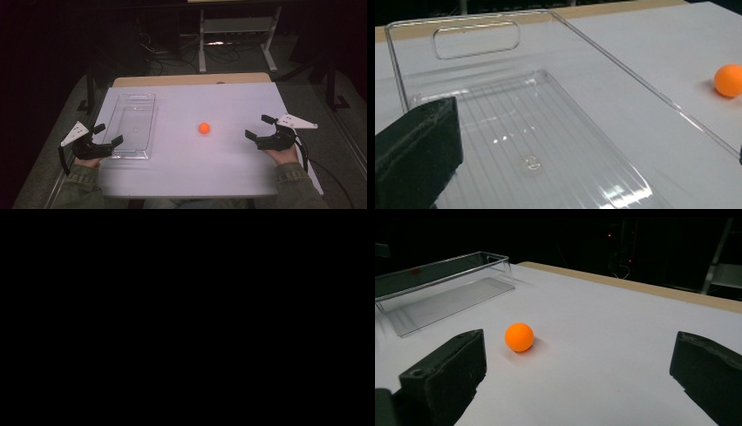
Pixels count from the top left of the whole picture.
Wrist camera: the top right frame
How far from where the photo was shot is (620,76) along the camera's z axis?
0.358 metres

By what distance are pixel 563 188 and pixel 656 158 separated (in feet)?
0.306

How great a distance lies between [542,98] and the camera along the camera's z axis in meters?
0.304

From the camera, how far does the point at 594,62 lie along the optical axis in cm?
37.5

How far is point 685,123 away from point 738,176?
7.1cm

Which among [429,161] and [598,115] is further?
[598,115]

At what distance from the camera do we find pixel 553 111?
0.289 metres

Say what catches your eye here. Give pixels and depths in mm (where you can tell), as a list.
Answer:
- clear tray (480, 20)
- ball (731, 81): 327 mm

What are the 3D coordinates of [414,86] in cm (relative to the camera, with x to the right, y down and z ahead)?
(-14.5, -1.8, 29.6)

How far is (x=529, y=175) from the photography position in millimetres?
227

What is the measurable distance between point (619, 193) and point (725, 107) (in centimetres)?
19.7

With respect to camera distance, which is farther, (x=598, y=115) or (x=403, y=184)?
(x=598, y=115)

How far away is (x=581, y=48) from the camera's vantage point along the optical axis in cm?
40.4

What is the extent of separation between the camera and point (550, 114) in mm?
285

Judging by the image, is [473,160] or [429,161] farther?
[473,160]

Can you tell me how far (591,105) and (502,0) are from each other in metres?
1.923

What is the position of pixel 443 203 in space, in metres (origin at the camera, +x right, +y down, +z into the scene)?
(-0.078, 0.067, 0.203)

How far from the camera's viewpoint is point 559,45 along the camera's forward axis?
40.1 cm
